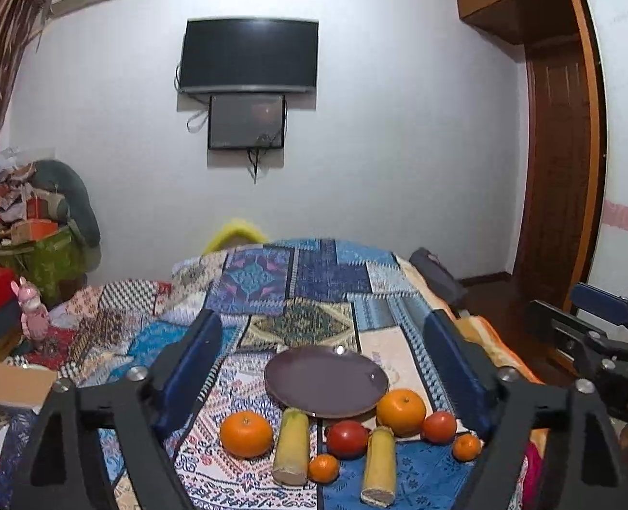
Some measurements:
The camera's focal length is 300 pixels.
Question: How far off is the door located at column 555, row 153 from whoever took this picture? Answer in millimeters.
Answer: It's 1520 mm away.

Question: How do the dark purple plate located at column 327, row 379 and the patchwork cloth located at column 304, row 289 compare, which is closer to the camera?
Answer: The dark purple plate is the nearer one.

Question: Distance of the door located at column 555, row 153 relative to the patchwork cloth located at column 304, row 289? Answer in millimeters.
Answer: They're about 2082 mm apart.

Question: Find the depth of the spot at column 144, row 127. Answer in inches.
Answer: Somewhere near 51.4 in.

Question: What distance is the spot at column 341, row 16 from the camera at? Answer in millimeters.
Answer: Its depth is about 1313 mm.

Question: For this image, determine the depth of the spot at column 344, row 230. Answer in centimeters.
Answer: Approximately 173.7 cm.

